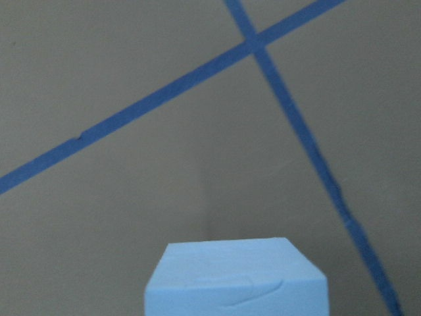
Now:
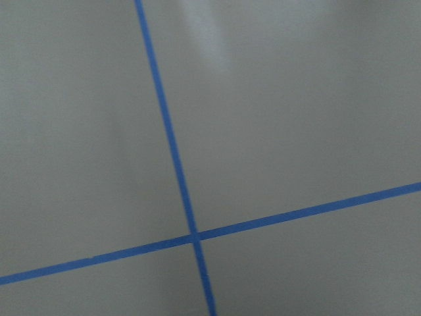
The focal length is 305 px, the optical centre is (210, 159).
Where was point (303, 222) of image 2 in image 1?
out of view
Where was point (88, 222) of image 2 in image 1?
[98, 39]
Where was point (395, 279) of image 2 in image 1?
out of view
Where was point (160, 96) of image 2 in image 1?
out of view
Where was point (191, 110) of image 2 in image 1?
out of view
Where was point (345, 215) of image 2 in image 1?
out of view
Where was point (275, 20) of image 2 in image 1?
out of view
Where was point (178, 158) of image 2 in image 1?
out of view
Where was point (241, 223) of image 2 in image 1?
out of view
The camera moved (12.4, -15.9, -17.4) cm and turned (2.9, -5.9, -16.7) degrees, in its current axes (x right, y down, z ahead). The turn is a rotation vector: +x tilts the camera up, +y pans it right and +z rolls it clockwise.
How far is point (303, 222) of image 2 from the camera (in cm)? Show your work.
Match in image 1: out of view, so can't triangulate
Depth by eye ~ 36.4 cm
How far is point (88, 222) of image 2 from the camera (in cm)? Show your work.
Match in image 1: (98, 39)
Lens distortion: small
Without the rotation = (98, 39) rotated by (-2.9, 5.9, 16.7) degrees = (169, 38)
Parallax in y = 38 - 222 = -184 px
Pixels from centre = 38 - 159 = -121 px
Depth = (focal length * move down - pixels from centre * move ahead) / parallax = (305 * (-15.9) - (-121) * (-17.4)) / (-184) = (-4849.5 - 2105.4) / (-184) = -6954.9 / (-184) = 37.8 cm
